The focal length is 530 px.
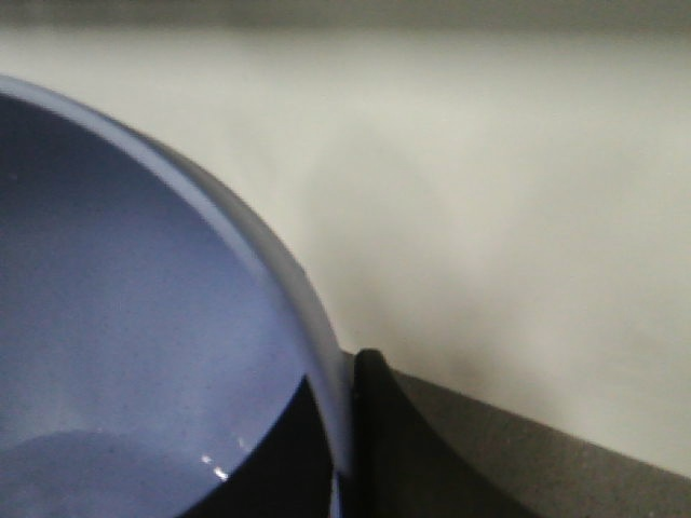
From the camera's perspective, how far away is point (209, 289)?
0.460 feet

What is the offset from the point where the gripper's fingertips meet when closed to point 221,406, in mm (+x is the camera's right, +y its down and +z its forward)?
(-36, 11, 28)

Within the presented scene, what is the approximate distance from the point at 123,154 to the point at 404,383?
351 millimetres

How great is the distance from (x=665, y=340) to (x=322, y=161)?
0.823 ft

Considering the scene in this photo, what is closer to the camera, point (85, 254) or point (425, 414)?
point (85, 254)

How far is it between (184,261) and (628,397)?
32.2cm

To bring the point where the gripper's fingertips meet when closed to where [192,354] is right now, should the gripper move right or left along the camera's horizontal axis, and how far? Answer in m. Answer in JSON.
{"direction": "left", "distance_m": 0.044}

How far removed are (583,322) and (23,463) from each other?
1.014 ft

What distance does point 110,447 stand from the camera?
15.0cm

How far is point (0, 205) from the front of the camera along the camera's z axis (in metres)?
0.134

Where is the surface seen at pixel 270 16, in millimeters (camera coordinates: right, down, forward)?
(-53, -154, 355)

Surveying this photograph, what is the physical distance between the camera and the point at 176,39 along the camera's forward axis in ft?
1.334

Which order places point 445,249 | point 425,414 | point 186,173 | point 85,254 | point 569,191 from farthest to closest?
point 425,414, point 445,249, point 569,191, point 85,254, point 186,173

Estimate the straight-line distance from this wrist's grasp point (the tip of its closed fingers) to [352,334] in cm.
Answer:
35.3

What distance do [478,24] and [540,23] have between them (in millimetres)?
32

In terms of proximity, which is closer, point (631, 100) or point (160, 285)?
point (160, 285)

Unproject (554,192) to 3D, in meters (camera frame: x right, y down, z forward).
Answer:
(0.120, -0.032, 0.311)

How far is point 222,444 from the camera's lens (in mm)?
145

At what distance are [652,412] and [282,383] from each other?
306mm

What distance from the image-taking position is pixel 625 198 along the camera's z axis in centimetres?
29.2

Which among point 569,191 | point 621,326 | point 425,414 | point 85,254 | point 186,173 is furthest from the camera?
point 425,414

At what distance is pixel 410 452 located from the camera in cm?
7.5

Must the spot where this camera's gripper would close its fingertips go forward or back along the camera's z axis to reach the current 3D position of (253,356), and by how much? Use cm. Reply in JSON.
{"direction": "forward", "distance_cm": 2.3}

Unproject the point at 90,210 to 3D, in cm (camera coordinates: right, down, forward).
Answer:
(-6.7, -1.0, 13.7)

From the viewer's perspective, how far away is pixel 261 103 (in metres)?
0.393

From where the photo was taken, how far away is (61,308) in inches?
5.79

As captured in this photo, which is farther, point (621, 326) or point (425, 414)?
point (425, 414)
